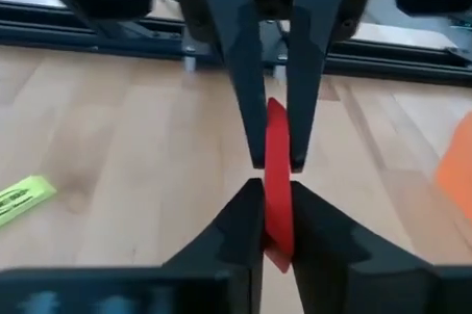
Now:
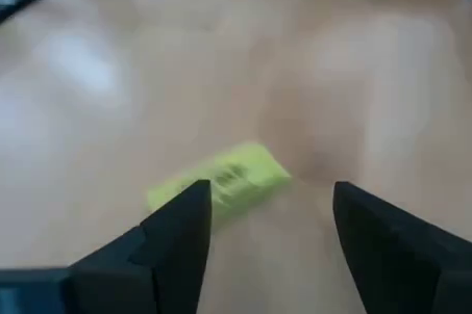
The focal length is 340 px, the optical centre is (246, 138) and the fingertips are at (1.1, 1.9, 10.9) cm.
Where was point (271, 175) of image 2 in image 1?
[44, 191]
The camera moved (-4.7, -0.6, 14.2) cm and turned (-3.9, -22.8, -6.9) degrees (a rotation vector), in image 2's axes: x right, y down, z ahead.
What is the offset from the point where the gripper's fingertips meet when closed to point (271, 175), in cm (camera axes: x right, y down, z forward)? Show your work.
In image 1: (44, 191)
Lens distortion: small
With the camera's turn undone = (44, 191) rotated by (3.9, 22.8, 6.9) degrees = (196, 148)
Parallax in x = 196 - 271 = -75 px
Pixels from centre = 196 - 246 = -50 px
Depth = (focal length × move right - pixels from centre × move ahead) / parallax = (340 × (-4.7) - (-50) × 14.2) / (-75) = (-1598 - (-710)) / (-75) = -888 / (-75) = 11.8 cm
Right of the camera = (x - centre x) × depth / focal length = (271 - 246) × 11.8 / 340 = 0.9 cm
Down from the camera = (y - centre y) × depth / focal length = (175 - 138) × 11.8 / 340 = 1.3 cm
From the fingertips = (right, down, depth) - fingertips = (0.9, 1.3, 11.8) - (1.1, 1.9, 10.9) = (-0.2, -0.6, 0.9) cm
Would the fingertips close on that exact spot? maybe
